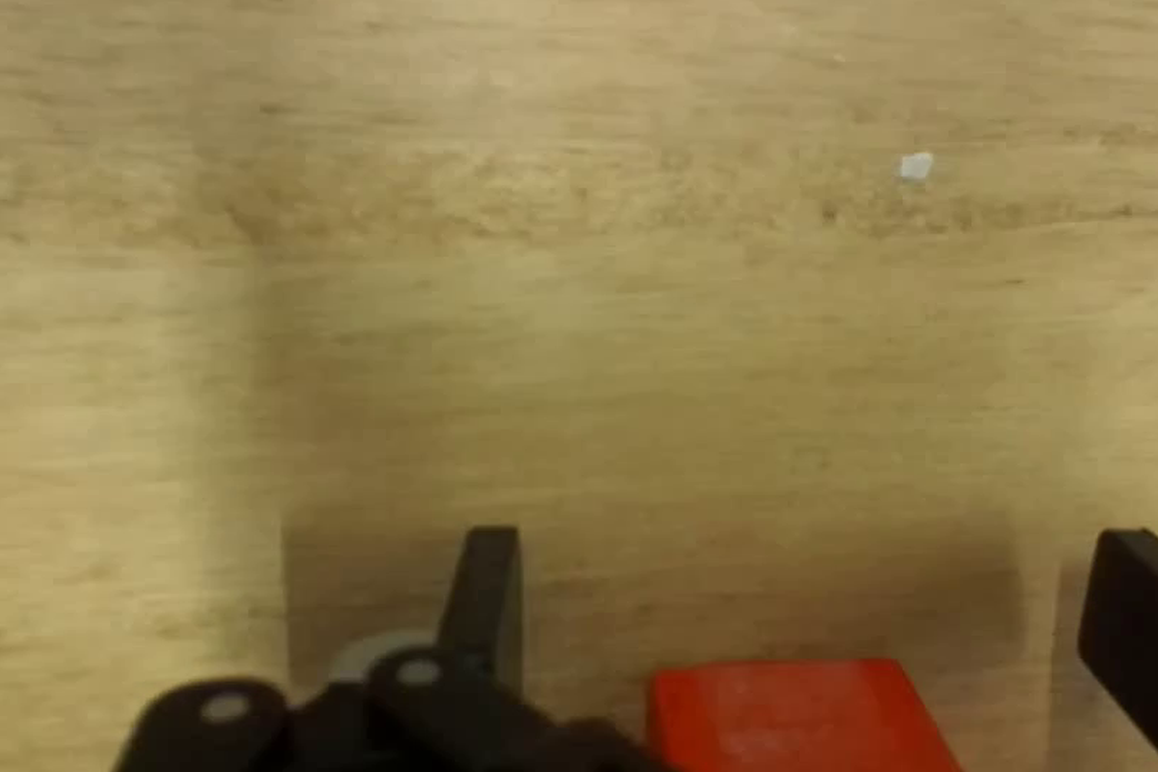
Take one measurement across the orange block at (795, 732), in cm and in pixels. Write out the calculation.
Real size ≈ 4.2 cm
Edges: (649, 739), (936, 726)
Size in pixels = sqrt((936 - 649)^2 + (739 - 726)^2) = 287 px
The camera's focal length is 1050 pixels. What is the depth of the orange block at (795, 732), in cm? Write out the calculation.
Distance = focal length * real size / size in pixels = 1050 * 4.2 / 287 = 15.4 cm
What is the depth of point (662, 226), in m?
0.159
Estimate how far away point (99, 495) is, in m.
0.156
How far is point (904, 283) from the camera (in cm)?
16.4
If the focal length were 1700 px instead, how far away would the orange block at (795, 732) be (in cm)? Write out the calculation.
Distance = focal length * real size / size in pixels = 1700 * 4.2 / 287 = 24.9 cm
